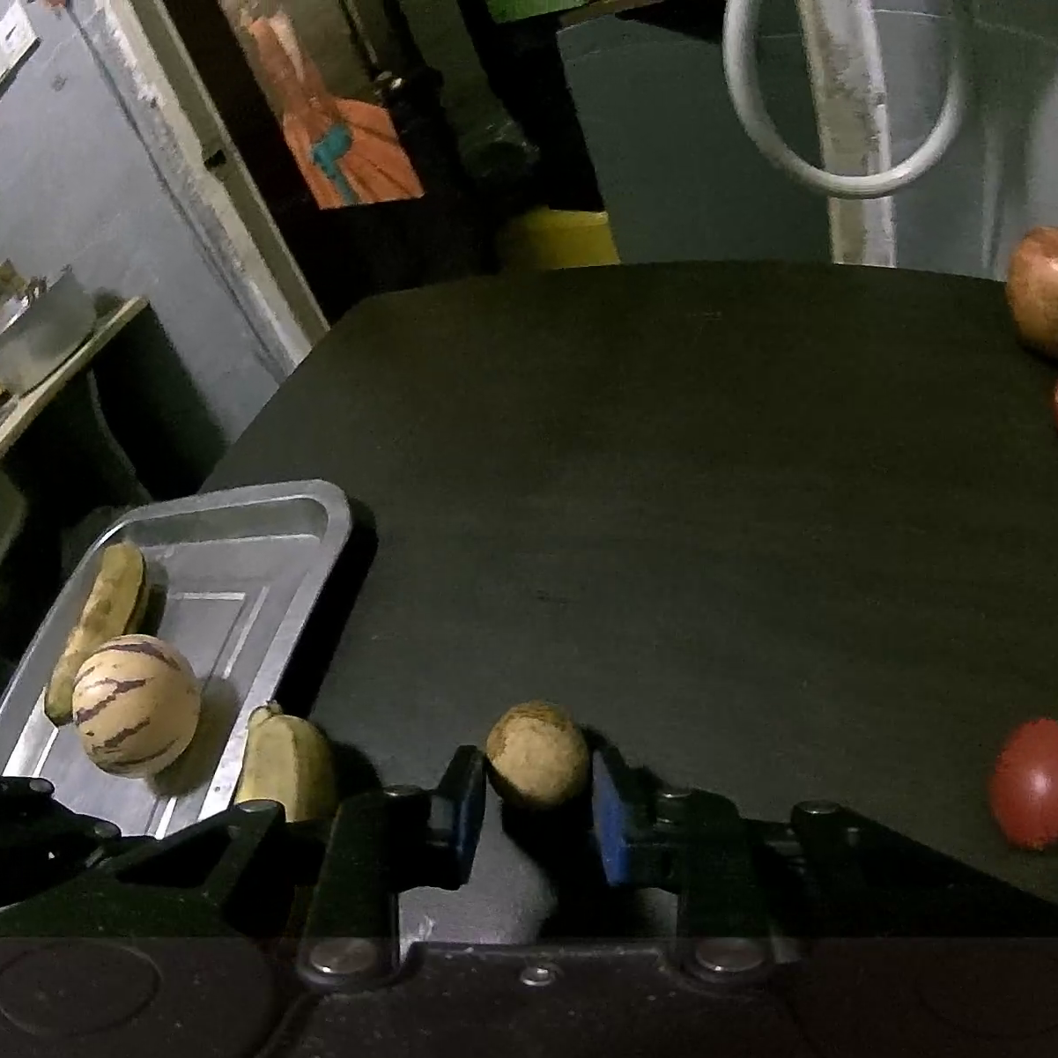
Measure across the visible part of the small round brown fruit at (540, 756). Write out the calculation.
Real size ~ 2.5 cm
Edges: (515, 706), (563, 803)
Size in the image = sqrt((563 - 515)**2 + (803 - 706)**2) = 108 px
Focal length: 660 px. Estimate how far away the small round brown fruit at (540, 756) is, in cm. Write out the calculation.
Distance = focal length * real size / size in the image = 660 * 2.5 / 108 = 15.3 cm
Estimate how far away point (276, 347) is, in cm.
84.2
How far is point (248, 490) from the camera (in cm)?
29.0
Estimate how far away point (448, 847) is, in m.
0.100
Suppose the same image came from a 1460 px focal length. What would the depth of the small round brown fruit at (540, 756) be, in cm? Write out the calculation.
Distance = focal length * real size / size in the image = 1460 * 2.5 / 108 = 33.8 cm
